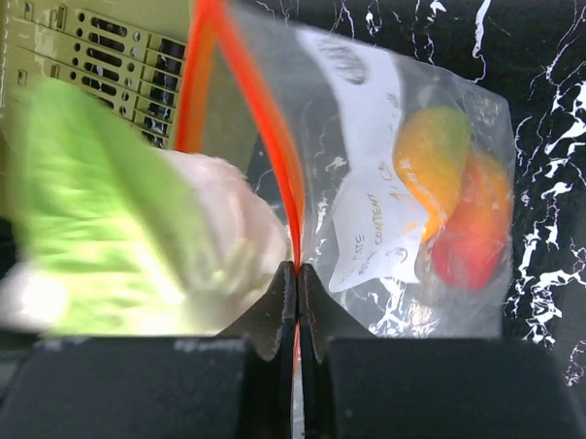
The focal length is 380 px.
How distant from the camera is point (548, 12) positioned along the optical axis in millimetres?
288

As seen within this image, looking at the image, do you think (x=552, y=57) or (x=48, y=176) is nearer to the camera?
(x=48, y=176)

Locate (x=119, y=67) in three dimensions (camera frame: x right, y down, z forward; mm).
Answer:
(-188, -165, 414)

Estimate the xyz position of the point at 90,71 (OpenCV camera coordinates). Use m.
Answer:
(-0.227, -0.167, 0.428)

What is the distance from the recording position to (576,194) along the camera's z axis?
30.4cm

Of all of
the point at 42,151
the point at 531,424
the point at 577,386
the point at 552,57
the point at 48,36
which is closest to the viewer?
the point at 531,424

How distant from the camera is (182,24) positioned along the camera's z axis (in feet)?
1.233

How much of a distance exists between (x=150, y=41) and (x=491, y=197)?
0.364 metres

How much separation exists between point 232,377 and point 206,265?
95 millimetres

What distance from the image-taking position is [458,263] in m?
0.320

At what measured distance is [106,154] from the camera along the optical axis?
108mm

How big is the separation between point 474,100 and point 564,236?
138 mm

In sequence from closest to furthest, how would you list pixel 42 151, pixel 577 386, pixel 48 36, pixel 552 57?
1. pixel 42 151
2. pixel 552 57
3. pixel 577 386
4. pixel 48 36

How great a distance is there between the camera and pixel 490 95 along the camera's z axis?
31.2 cm

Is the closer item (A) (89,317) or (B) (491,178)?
(A) (89,317)

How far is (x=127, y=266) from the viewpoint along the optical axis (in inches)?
4.55

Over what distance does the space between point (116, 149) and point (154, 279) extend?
40 mm

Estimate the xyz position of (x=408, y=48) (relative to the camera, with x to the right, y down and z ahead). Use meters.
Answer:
(0.101, -0.149, 0.328)

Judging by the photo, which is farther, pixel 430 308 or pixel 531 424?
pixel 430 308

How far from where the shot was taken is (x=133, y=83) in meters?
0.411

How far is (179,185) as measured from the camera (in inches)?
4.88

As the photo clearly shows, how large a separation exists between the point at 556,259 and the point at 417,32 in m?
0.229

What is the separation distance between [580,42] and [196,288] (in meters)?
0.340
